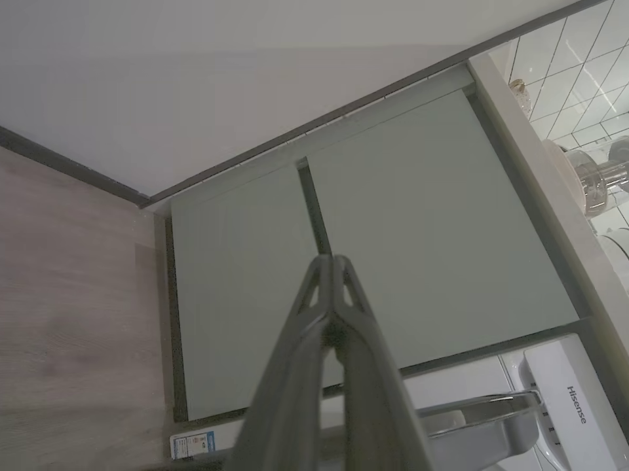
spatial distance the spot at (453, 106) to the spot at (483, 386) (mm): 540
closer to camera (the spot at (453, 106) vs the spot at (483, 386)): spot at (483, 386)
distance the spot at (440, 149) to the spot at (18, 424) (mm): 905
distance from camera to the spot at (440, 149) (mm): 645
sensor-to-spot at (18, 424) distance (mm): 556
the spot at (191, 418) camera range (mm): 698
depth at the spot at (523, 156) (mm): 551
the spot at (431, 201) depth value (mm): 620
